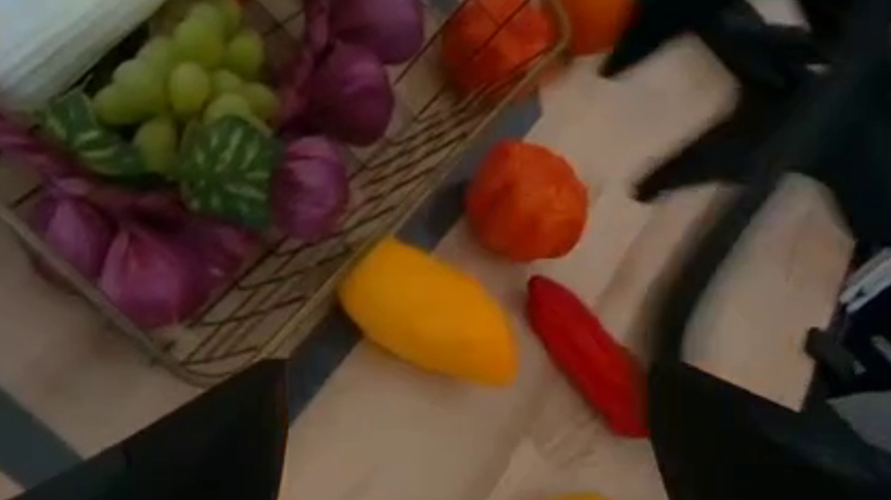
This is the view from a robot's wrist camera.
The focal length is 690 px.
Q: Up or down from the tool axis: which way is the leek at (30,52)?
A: up
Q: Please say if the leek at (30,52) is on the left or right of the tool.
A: left
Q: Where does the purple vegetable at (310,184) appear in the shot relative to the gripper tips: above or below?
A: above
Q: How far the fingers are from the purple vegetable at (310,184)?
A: about 229 mm
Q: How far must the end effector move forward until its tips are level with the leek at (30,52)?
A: about 203 mm
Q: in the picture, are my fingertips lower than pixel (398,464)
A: no
